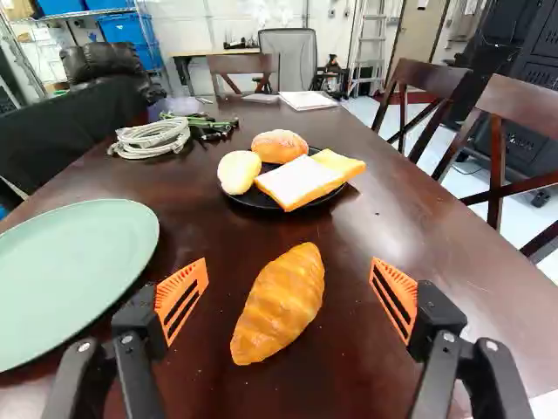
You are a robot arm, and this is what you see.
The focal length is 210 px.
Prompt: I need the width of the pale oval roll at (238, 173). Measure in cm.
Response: 7.3 centimeters

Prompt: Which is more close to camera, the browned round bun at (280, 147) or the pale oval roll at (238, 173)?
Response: the pale oval roll

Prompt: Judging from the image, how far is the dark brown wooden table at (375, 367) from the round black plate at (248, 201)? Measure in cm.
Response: 27.2 centimeters

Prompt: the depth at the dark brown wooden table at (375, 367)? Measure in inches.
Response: 7.1 inches

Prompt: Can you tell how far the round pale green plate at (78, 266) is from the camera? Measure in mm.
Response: 256 millimeters

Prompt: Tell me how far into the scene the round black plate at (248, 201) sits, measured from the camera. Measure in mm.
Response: 349 millimeters

